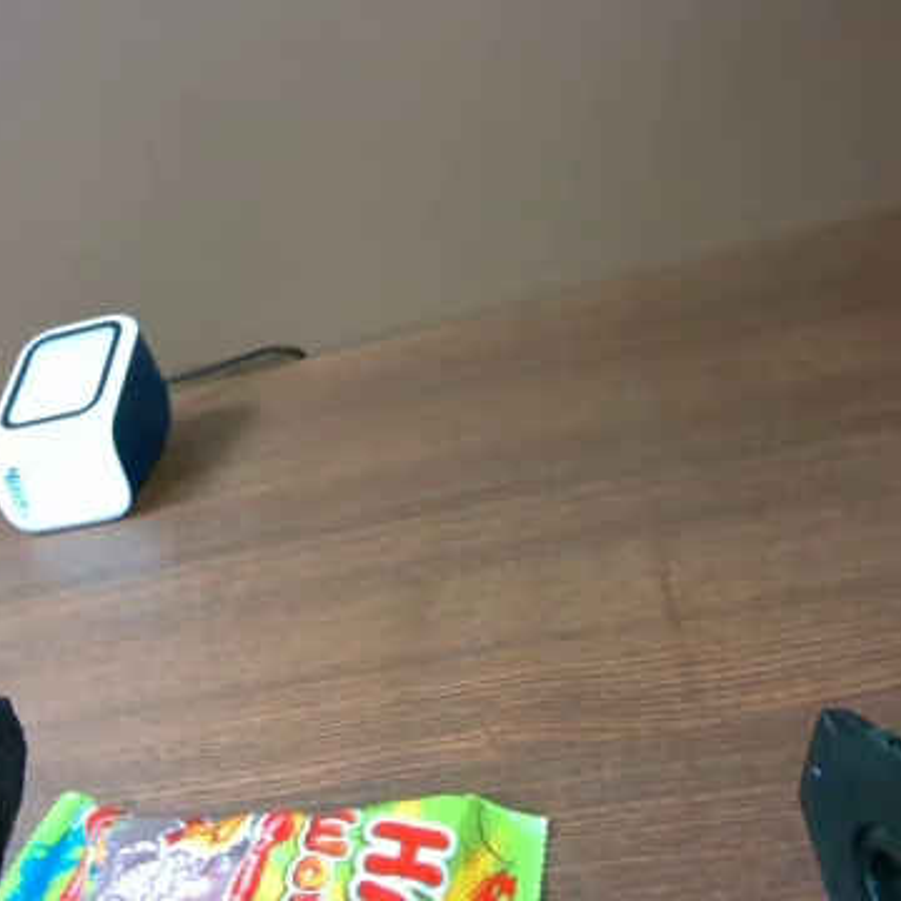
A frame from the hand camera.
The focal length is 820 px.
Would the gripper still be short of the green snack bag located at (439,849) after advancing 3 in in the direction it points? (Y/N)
Y
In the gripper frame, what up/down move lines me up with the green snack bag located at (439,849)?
5.2 in down
